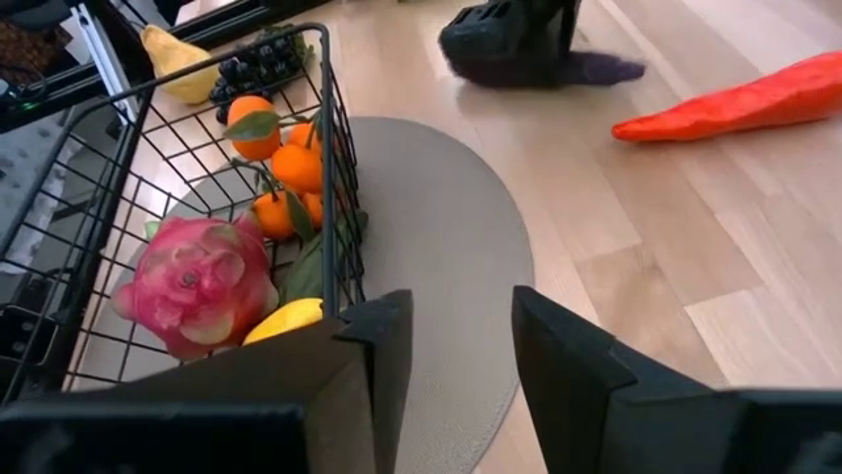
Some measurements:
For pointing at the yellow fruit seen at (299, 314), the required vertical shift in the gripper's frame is down.
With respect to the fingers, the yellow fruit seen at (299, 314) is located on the left.
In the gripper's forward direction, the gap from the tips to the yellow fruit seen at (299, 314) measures 4.8 inches.
